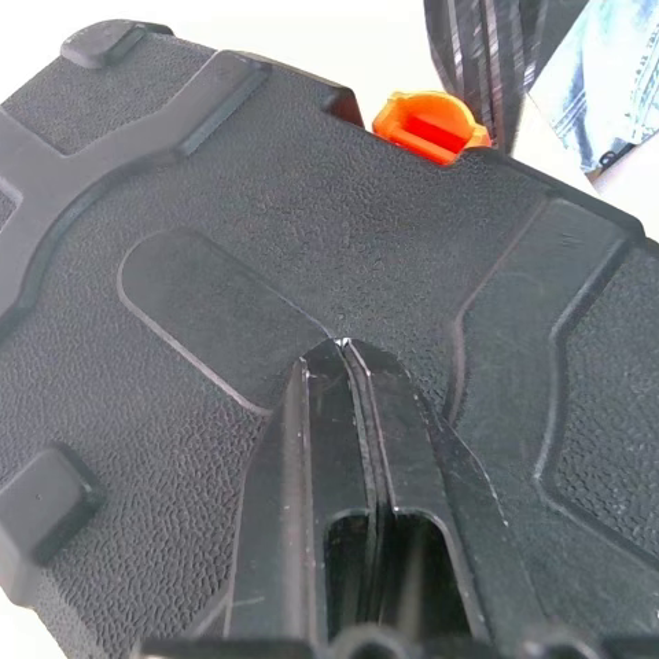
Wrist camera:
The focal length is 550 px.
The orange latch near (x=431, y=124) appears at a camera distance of 12.6 cm.
